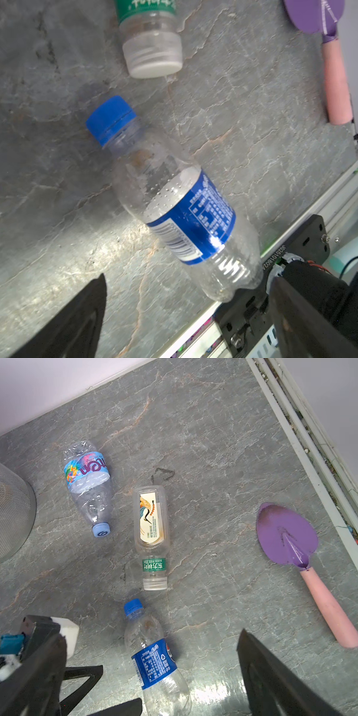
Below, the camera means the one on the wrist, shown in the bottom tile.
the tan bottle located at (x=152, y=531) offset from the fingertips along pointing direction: 23.0 cm
